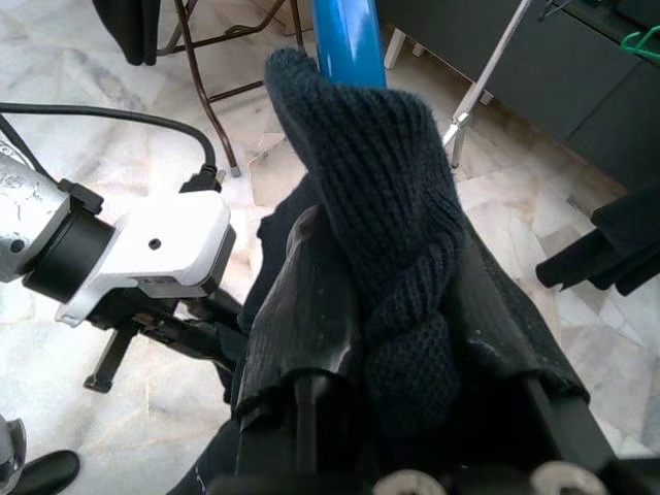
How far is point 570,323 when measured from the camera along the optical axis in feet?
3.864

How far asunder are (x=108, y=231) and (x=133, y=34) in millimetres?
776

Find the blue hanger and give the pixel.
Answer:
(345,31)

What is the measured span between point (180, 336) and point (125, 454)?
2.245ft

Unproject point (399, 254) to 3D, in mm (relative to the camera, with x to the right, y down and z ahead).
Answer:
(10, 2, 61)

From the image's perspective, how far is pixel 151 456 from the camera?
2.622ft

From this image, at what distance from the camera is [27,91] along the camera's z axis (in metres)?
1.162

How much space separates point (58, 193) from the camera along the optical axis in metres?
0.219

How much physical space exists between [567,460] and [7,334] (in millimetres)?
1040

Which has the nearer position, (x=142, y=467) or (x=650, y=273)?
(x=142, y=467)

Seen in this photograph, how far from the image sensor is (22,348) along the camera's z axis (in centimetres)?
82.9

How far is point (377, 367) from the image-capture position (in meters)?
0.058

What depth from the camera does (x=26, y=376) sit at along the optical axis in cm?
80.6

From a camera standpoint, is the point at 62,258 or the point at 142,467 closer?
the point at 62,258

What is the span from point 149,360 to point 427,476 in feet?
3.084

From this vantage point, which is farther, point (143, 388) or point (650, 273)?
point (650, 273)

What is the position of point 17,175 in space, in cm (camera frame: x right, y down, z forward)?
(-15.6, -3.4, 20.8)

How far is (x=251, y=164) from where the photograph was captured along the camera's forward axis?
1.221 m
